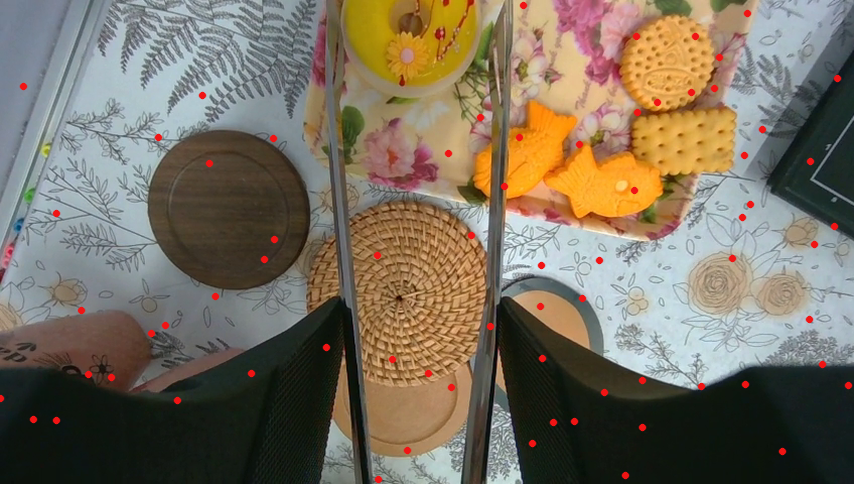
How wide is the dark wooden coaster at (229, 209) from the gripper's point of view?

Around 89 mm.

